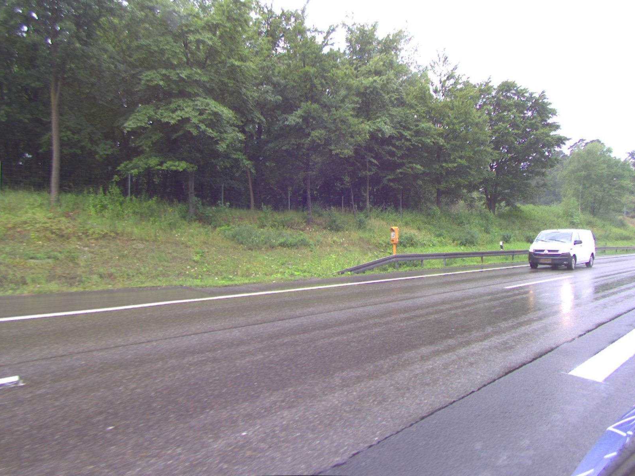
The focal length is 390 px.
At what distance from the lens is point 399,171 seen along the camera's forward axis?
2924 centimetres

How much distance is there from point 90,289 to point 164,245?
12.5 feet

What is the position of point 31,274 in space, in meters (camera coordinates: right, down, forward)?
(-7.78, 0.95, 10.46)

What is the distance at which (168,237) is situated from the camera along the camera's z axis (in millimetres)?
14851

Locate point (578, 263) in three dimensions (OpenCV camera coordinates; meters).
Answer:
(12.42, 1.19, 19.20)

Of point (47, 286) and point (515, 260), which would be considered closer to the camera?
point (47, 286)

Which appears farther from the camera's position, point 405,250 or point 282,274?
point 405,250

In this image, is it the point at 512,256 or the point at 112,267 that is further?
the point at 512,256

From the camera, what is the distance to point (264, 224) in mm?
19991

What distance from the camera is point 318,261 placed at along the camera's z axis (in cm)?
1726

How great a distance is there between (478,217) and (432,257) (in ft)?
57.6

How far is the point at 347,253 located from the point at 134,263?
994 cm

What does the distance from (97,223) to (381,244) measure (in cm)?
1452

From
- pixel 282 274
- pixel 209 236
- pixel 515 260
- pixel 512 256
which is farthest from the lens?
pixel 512 256

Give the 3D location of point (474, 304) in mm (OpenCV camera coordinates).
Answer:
(3474, 1422, 8875)

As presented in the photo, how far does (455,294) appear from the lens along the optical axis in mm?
10228

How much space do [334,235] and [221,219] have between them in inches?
236

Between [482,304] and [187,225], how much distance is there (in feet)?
40.8

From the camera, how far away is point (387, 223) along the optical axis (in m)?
26.5

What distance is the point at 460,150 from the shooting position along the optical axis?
1286 inches

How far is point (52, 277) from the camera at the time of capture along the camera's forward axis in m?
10.7

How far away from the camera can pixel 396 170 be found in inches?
1174

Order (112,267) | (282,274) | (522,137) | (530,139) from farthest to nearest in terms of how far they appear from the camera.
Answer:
(522,137) > (530,139) > (282,274) > (112,267)
